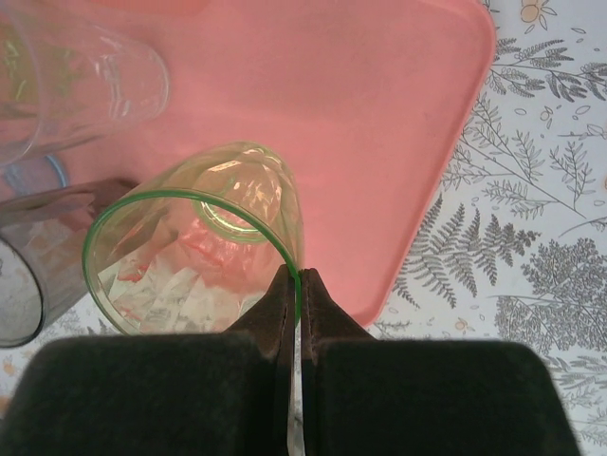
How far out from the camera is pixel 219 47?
27.4cm

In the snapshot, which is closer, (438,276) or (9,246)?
(9,246)

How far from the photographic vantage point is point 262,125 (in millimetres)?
288

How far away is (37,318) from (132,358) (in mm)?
221

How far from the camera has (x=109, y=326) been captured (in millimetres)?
387

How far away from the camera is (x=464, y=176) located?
0.922 ft

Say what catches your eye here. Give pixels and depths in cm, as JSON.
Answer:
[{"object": "green tumbler", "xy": [193, 252], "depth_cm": 17.8}, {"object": "salmon-pink tray", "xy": [379, 114], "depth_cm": 27.2}]

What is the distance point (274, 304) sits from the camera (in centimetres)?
10.1

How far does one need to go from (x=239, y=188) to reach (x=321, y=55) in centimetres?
16.1

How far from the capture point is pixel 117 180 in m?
0.320

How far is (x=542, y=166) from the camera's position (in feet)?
0.887

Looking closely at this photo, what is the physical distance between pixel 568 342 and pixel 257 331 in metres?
0.337

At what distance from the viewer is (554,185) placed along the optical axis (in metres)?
0.273

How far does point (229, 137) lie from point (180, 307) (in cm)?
17.1

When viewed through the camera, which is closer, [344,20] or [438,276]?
[344,20]

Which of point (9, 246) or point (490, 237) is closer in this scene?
point (9, 246)

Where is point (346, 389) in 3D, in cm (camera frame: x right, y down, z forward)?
(0.4, 1.5, 3.3)

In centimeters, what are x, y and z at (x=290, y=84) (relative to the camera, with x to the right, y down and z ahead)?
(-1.1, -10.5, 27.5)
